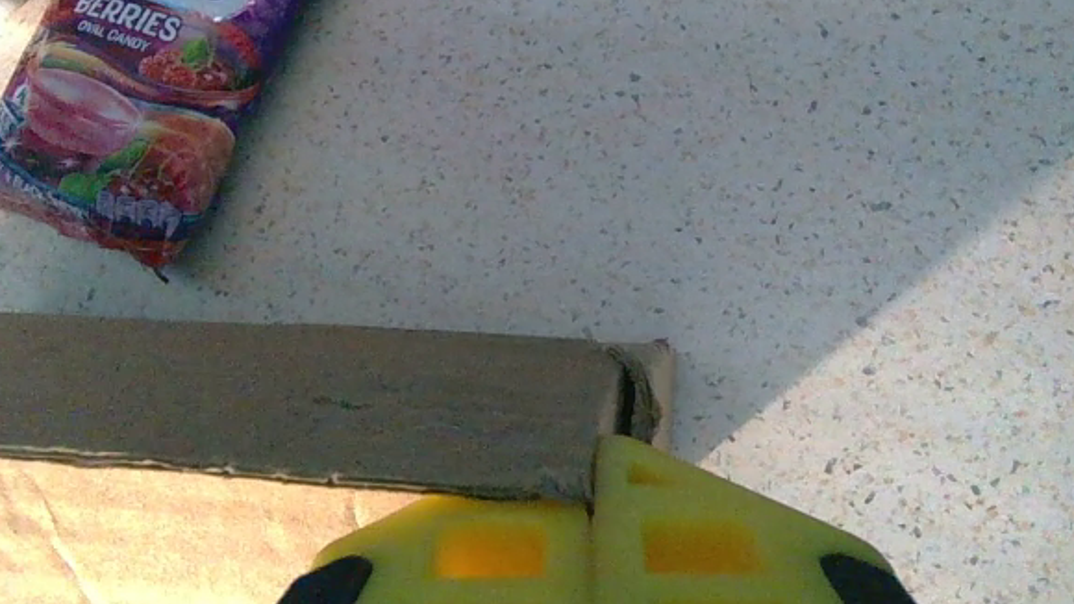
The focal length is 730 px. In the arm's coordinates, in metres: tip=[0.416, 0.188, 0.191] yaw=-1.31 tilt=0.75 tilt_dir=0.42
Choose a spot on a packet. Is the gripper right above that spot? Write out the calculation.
Packet: at (145, 65)
Spot straight below the gripper: (661, 438)
Gap right in the picture ≈ -0.205 m
Gap up in the picture ≈ 0.147 m
Picture right, in the arm's axes = (cos(yaw), sin(yaw)) = (cos(-1.31), sin(-1.31)) = (0.258, -0.966)
Picture up, in the arm's axes = (-sin(yaw), cos(yaw)) = (0.966, 0.258)
Move = gap right × picture right + gap up × picture up = -0.205 × (0.258, -0.966) + 0.147 × (0.966, 0.258) = (0.089, 0.236) m
Target = tip + move = (0.416, 0.188) + (0.089, 0.236) = (0.505, 0.424) m
Distance to move = √(0.089² + 0.236²) = 0.252 m
Lined up (within 0.02 m)? 0.252 ≥ 0.02, so no
